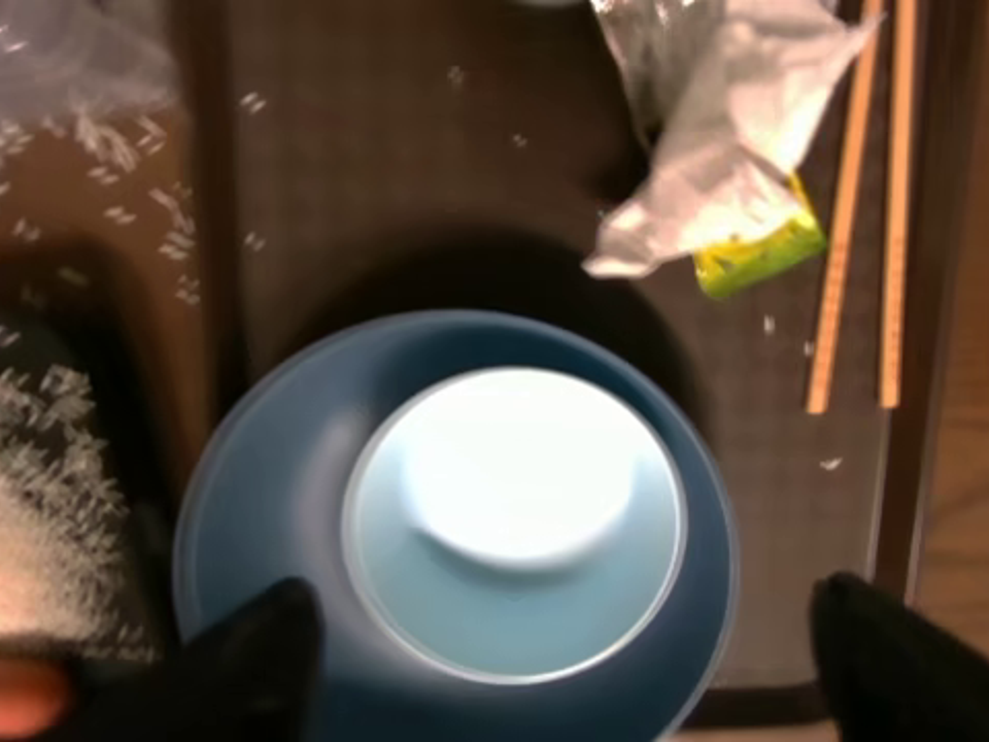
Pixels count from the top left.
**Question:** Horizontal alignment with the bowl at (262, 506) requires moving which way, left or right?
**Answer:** Left

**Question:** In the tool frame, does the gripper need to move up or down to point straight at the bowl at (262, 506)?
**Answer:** Down

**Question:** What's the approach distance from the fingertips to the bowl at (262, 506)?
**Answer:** 14.3 cm

